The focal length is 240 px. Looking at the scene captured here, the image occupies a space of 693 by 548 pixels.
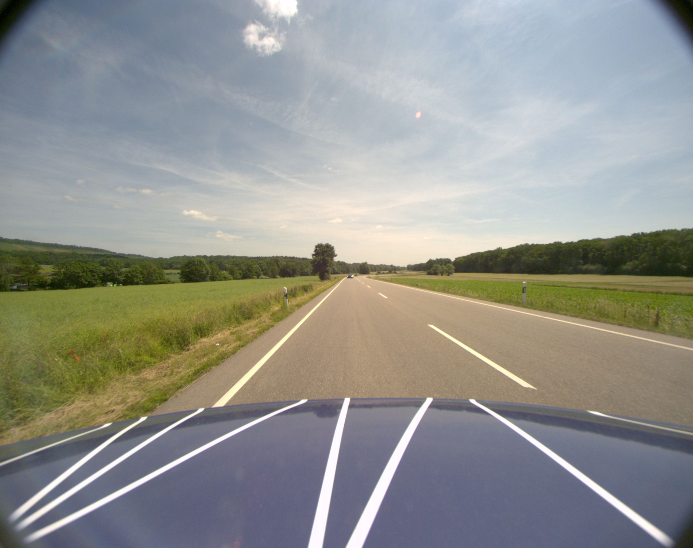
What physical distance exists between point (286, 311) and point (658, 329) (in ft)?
38.7

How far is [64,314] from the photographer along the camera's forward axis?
10.3m

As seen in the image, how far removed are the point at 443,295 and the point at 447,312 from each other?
7.13 meters

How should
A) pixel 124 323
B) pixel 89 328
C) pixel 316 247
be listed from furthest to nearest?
pixel 316 247, pixel 124 323, pixel 89 328

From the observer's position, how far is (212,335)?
7.61 meters

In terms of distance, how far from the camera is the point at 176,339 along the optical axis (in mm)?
6333

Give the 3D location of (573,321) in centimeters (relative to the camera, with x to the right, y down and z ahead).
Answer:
(715, 141, 771)

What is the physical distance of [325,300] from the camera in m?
15.5

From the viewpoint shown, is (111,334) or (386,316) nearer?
(111,334)

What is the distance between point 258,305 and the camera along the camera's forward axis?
39.3 feet

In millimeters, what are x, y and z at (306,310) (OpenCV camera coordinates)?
(-1895, 1558, 11203)

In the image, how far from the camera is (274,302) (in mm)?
14258

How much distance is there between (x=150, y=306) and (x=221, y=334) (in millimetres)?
8106

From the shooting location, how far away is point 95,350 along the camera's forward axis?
5932 mm

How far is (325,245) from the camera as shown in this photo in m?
61.2

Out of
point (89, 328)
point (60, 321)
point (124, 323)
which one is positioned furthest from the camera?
point (60, 321)

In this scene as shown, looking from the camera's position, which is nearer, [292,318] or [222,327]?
[222,327]

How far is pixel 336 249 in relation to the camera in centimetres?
6414

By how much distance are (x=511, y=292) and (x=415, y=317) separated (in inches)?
1301

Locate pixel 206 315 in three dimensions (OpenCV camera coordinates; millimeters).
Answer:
(-5207, 1416, 8923)

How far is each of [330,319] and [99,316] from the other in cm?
916

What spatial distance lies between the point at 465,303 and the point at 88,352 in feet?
46.0
